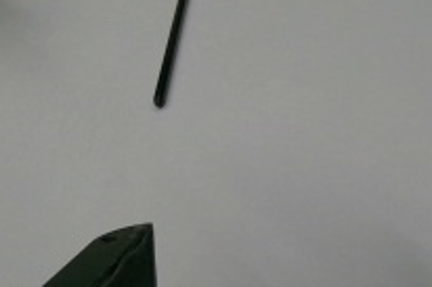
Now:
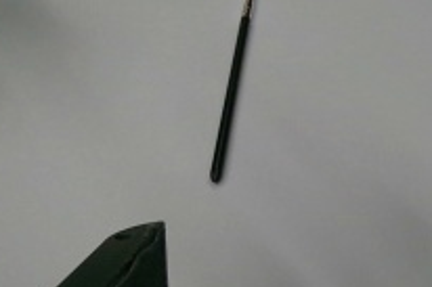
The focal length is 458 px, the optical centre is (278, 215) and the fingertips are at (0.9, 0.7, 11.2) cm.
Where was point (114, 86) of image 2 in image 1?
[67, 50]
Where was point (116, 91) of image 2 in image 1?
[69, 52]
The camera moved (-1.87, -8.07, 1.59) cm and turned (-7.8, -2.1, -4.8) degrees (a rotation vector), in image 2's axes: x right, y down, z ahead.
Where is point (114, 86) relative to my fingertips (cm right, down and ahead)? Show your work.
In image 1: (67, 50)
Lens distortion: small
Without the rotation = (67, 50) rotated by (7.8, 2.1, 4.8) degrees = (92, -39)
Disparity in y = -39 - 86 = -125 px
Pixels from centre = -39 - 215 = -254 px
Depth = (focal length * move down - pixels from centre * move ahead) / disparity = (458 * (-8.07) - (-254) * 1.59) / (-125) = (-3696.06 - (-403.86)) / (-125) = -3292.2 / (-125) = 26.3 cm
Right of the camera = (x - centre x) * depth / focal length = (114 - 278) * 26.3 / 458 = -9.4 cm
Down from the camera = (y - centre y) * depth / focal length = (86 - 215) * 26.3 / 458 = -7.4 cm
From the fingertips = (right, down, depth) - fingertips = (-9.4, -7.4, 26.3) - (0.9, 0.7, 11.2) = (-10.3, -8.1, 15.1) cm
Between the fingers? no
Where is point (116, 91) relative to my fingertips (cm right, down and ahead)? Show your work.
In image 1: (69, 52)
Lens distortion: small
Without the rotation = (69, 52) rotated by (7.8, 2.1, 4.8) degrees = (94, -36)
Disparity in y = -36 - 91 = -127 px
Pixels from centre = -36 - 215 = -251 px
Depth = (focal length * move down - pixels from centre * move ahead) / disparity = (458 * (-8.07) - (-251) * 1.59) / (-127) = (-3696.06 - (-399.09)) / (-127) = -3296.97 / (-127) = 26.0 cm
Right of the camera = (x - centre x) * depth / focal length = (116 - 278) * 26.0 / 458 = -9.2 cm
Down from the camera = (y - centre y) * depth / focal length = (91 - 215) * 26.0 / 458 = -7.0 cm
From the fingertips = (right, down, depth) - fingertips = (-9.2, -7.0, 26.0) - (0.9, 0.7, 11.2) = (-10.1, -7.7, 14.8) cm
Between the fingers? no
